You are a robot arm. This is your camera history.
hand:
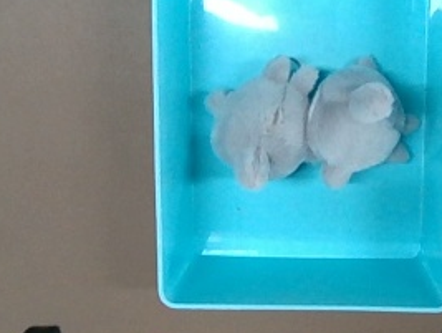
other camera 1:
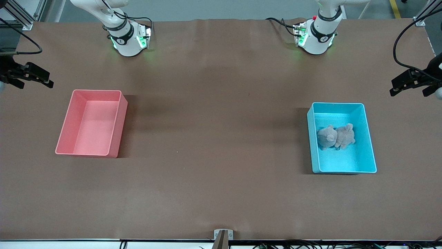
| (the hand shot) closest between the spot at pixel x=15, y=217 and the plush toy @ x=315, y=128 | the plush toy @ x=315, y=128 |
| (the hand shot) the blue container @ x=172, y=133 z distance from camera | 0.557 meters |
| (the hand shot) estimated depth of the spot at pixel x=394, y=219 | 0.606 meters |
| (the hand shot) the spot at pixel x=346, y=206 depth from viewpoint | 0.610 meters |
